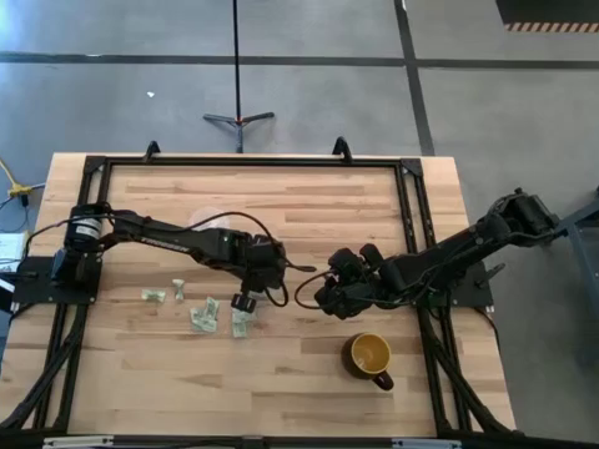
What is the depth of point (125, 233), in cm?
68.0
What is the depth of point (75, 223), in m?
0.697
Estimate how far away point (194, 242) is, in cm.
74.2
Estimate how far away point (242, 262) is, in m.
0.780
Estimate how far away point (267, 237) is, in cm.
92.5
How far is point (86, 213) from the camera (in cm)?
70.7
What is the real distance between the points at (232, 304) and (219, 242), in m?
0.206
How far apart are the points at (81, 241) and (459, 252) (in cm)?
66.1
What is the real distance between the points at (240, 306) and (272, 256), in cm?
17.9
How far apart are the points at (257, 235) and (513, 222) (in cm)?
50.6
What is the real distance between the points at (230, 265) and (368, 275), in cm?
27.4
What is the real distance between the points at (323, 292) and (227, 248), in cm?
25.7
